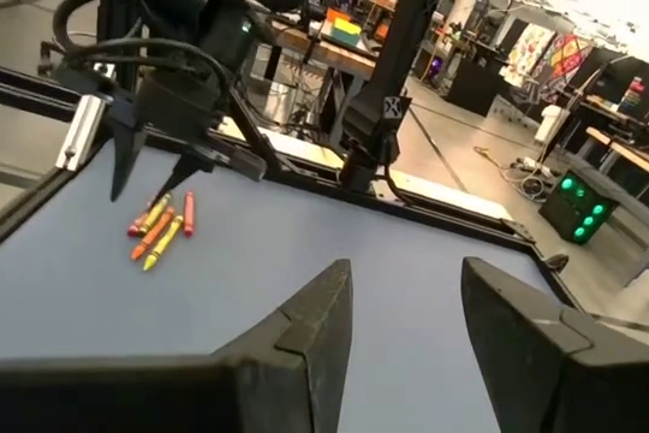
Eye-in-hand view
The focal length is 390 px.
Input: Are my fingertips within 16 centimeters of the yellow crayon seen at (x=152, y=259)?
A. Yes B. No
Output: B
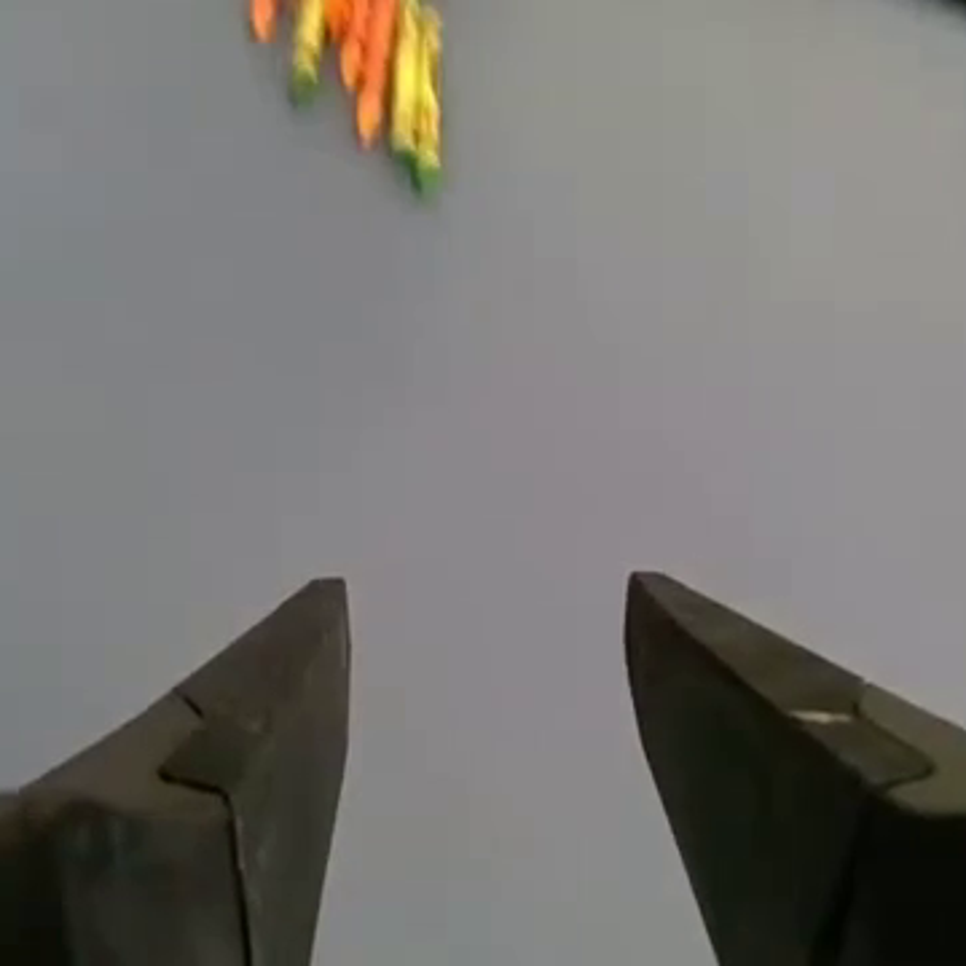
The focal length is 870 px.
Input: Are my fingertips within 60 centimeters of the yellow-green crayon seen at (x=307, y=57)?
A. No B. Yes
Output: B
